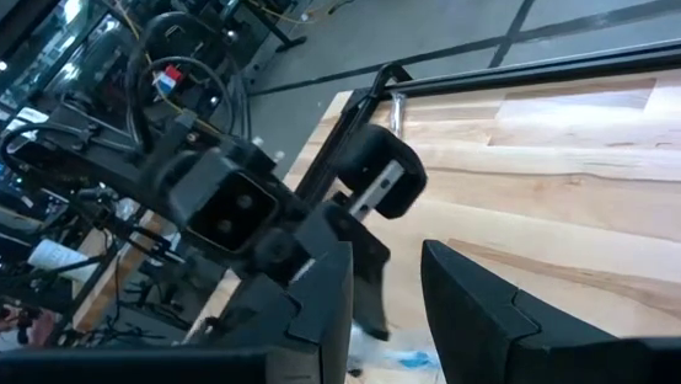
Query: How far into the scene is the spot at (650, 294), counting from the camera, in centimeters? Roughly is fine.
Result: 30 centimeters.
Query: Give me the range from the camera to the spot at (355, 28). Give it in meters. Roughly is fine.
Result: 3.63 meters.
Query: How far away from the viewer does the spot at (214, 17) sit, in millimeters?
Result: 4192 millimeters.
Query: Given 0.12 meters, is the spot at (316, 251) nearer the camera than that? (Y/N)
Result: N.
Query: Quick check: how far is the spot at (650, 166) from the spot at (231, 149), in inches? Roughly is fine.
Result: 14 inches.
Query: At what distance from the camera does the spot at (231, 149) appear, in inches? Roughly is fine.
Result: 9 inches.
